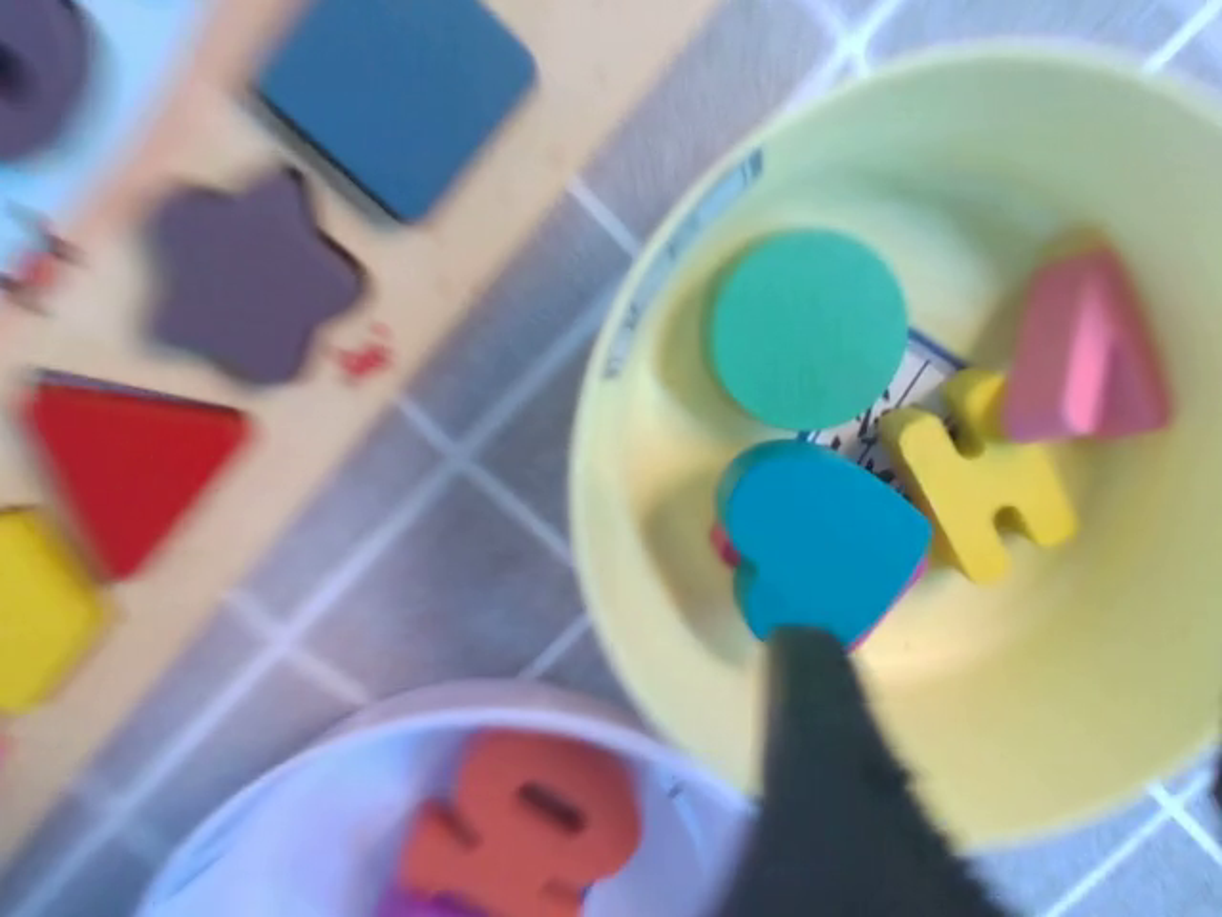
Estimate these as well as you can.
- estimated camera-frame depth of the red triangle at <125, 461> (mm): 203
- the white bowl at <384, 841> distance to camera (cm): 23.2
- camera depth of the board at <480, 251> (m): 0.206
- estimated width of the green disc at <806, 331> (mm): 34
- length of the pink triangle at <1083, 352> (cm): 3.1
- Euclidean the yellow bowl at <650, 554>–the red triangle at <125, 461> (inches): 3.7
